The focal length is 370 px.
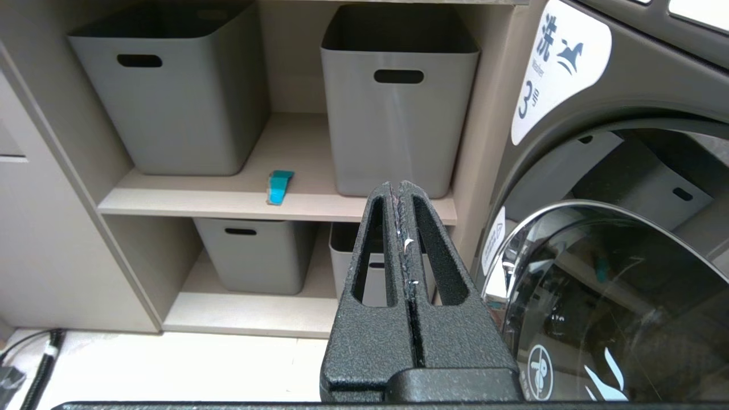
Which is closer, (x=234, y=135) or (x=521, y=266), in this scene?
(x=521, y=266)

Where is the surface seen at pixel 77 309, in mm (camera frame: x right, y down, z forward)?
(-726, 256, 908)

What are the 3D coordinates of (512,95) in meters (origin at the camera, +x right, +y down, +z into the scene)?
(0.207, -0.159, 0.524)

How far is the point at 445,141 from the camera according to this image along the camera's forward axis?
68.0 cm

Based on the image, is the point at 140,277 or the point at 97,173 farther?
the point at 140,277

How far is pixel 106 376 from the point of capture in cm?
90.0

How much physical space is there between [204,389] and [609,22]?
1.02 metres

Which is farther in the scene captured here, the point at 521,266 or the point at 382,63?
the point at 382,63

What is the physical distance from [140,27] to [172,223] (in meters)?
0.48

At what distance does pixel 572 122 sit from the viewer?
331mm

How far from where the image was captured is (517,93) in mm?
522

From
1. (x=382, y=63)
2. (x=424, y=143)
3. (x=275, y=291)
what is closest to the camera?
(x=382, y=63)

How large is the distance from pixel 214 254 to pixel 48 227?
33.5cm

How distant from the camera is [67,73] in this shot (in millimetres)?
647

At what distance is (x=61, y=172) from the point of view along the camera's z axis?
64.8 cm

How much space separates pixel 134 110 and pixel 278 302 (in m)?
0.59

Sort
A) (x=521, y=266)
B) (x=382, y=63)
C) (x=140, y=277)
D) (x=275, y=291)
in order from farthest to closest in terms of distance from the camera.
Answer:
(x=275, y=291)
(x=140, y=277)
(x=382, y=63)
(x=521, y=266)

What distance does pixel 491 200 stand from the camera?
0.53 meters

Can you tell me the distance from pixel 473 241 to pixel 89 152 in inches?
29.78

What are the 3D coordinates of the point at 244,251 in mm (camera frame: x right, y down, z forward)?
(-311, 111, 924)

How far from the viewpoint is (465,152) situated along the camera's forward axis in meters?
0.68

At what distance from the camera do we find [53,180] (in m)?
0.66

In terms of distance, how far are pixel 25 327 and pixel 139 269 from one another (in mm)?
416
